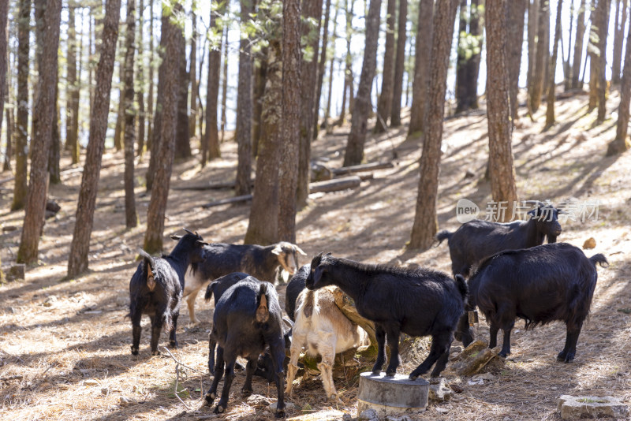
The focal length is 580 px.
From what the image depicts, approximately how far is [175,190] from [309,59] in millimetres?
10301

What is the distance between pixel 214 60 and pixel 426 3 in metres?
9.25

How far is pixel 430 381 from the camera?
620cm

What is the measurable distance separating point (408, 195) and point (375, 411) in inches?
542

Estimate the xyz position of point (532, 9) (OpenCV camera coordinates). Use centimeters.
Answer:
(1135, -1052, 3017)

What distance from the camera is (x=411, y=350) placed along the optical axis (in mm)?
7277

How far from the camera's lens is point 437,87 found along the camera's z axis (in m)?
13.6

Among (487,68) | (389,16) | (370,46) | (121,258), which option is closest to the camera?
(487,68)

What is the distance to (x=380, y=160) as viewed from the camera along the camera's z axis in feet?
76.5

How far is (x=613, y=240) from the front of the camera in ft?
39.4

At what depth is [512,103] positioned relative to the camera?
61.8 ft

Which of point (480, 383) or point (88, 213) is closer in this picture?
point (480, 383)

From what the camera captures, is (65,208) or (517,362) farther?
(65,208)

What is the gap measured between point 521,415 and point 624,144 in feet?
54.1

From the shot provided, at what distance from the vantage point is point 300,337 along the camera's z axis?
6477 millimetres

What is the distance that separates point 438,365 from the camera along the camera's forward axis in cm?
625

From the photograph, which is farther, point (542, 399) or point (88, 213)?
point (88, 213)

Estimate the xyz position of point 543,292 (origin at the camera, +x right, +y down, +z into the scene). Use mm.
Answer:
(2752, 984, 6965)

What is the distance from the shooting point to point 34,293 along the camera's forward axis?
38.7 feet

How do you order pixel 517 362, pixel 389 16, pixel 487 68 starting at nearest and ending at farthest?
pixel 517 362, pixel 487 68, pixel 389 16

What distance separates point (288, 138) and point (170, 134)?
393cm

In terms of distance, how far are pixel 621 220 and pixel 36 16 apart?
19.3 metres

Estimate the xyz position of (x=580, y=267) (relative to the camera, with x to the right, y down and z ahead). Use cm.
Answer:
(326, 71, 712)
